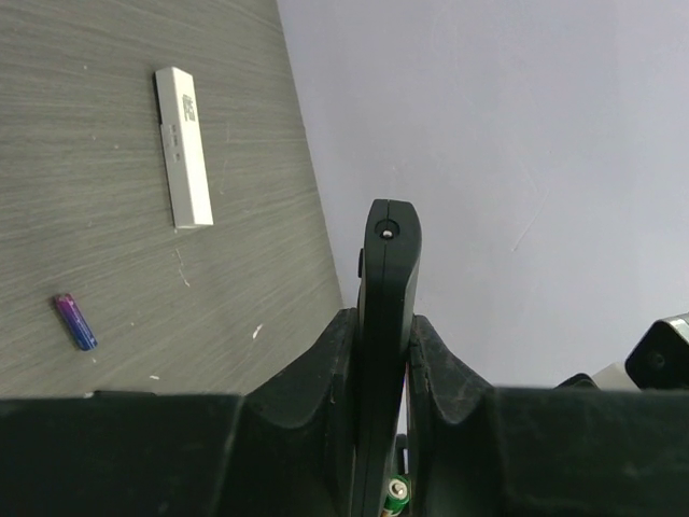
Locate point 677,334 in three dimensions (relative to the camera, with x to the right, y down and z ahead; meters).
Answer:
(0.153, 0.035, 0.198)

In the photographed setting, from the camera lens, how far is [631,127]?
0.669m

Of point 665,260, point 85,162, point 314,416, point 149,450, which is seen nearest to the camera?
point 149,450

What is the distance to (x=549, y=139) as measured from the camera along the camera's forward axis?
2.322 ft

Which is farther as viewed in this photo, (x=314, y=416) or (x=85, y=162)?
(x=85, y=162)

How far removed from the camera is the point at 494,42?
0.700 m

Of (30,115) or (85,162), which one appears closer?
(30,115)

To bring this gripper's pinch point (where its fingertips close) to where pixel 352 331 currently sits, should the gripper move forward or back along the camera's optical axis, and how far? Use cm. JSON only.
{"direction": "back", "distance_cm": 3.0}

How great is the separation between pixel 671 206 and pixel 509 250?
10.03 inches

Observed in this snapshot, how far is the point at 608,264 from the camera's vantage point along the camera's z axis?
72.3 centimetres

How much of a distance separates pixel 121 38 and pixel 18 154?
0.164 meters

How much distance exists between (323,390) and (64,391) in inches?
12.79

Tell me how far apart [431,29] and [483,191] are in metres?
0.269

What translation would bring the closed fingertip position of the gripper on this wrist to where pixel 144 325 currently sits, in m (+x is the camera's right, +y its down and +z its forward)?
(-0.180, 0.039, 0.263)

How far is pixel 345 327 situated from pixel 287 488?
0.225 ft

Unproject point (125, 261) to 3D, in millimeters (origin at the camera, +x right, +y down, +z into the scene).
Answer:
(-180, 2, 403)

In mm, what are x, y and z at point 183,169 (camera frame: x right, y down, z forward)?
(-152, -84, 457)

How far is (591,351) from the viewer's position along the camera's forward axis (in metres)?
0.762

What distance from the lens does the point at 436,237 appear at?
0.796m

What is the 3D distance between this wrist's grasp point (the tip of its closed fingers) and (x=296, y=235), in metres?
0.563

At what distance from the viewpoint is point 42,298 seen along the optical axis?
332 mm

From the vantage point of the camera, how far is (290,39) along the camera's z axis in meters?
0.790

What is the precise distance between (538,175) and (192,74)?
0.524 metres

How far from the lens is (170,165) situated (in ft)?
1.513

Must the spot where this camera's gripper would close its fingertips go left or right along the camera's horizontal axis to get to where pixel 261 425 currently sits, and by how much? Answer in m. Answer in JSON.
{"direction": "left", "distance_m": 0.018}

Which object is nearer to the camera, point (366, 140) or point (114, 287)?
point (114, 287)

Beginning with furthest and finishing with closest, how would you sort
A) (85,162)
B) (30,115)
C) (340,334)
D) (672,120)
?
(672,120) > (85,162) > (30,115) > (340,334)
